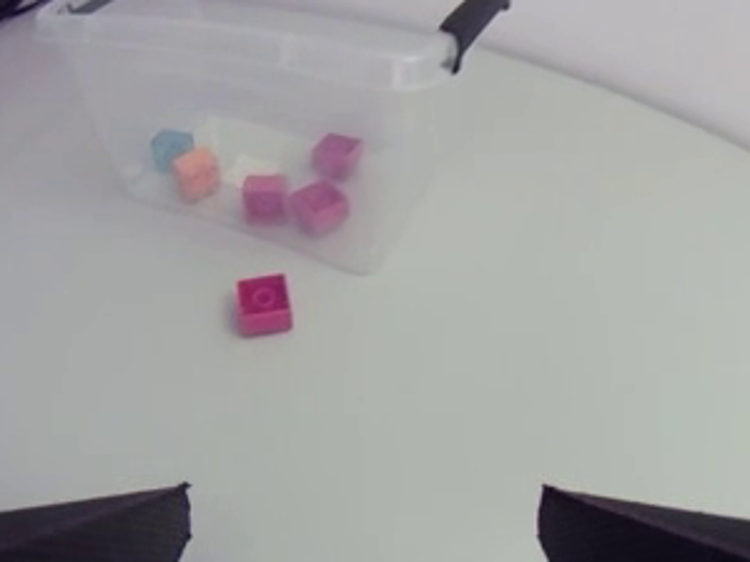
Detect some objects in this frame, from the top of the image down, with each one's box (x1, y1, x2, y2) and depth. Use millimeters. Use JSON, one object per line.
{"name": "blue block", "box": [151, 130, 196, 173], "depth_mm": 358}
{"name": "pink block", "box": [311, 133, 364, 181], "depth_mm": 308}
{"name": "pink block", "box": [173, 148, 221, 203], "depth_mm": 376}
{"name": "pink block", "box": [243, 176, 288, 223], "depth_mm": 367}
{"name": "pink block", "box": [288, 181, 349, 236], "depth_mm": 352}
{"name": "pink block", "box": [236, 273, 293, 336], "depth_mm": 356}

